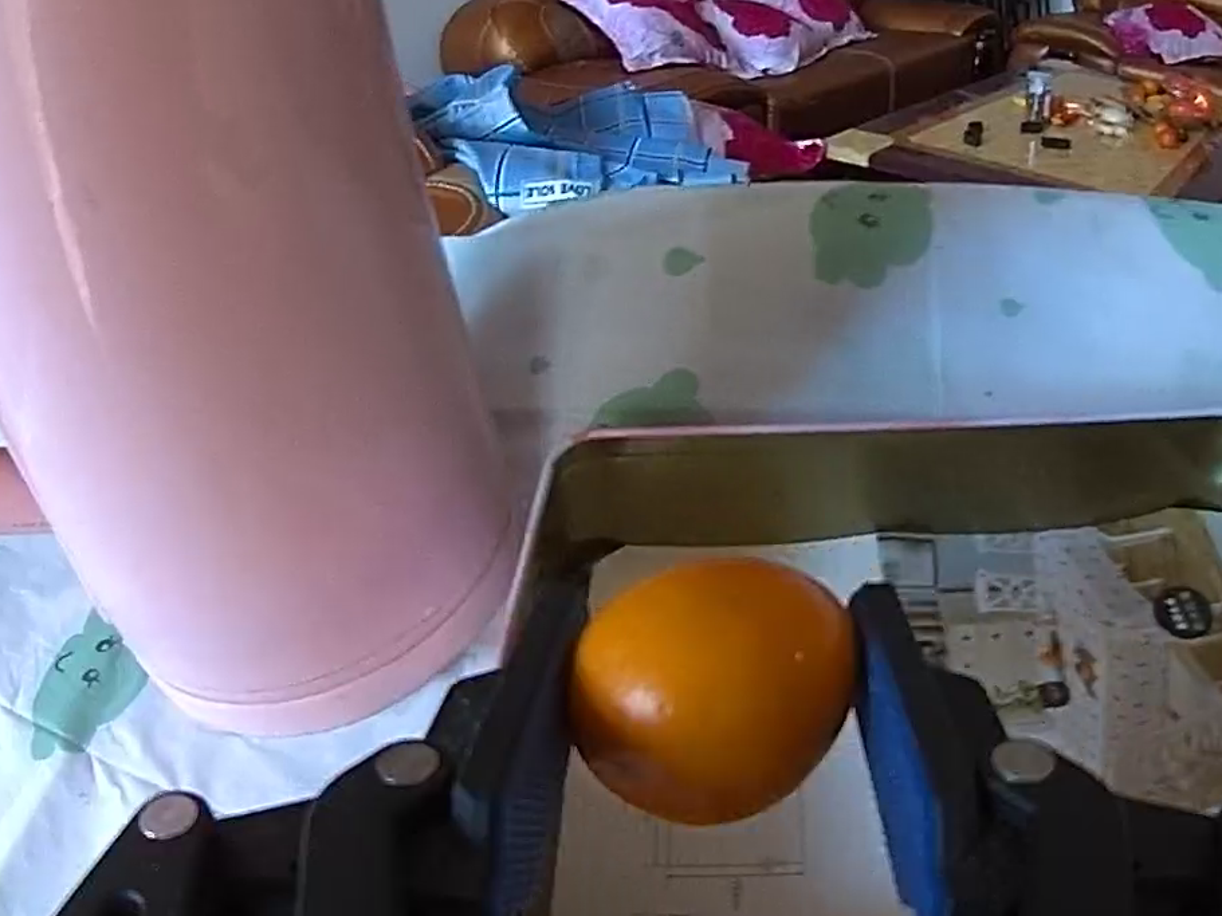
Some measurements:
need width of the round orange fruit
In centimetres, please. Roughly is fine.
From the image, the width of the round orange fruit is estimated at 4 centimetres.

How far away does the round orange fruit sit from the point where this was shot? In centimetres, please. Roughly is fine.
As far as I can tell, the round orange fruit is 9 centimetres from the camera.

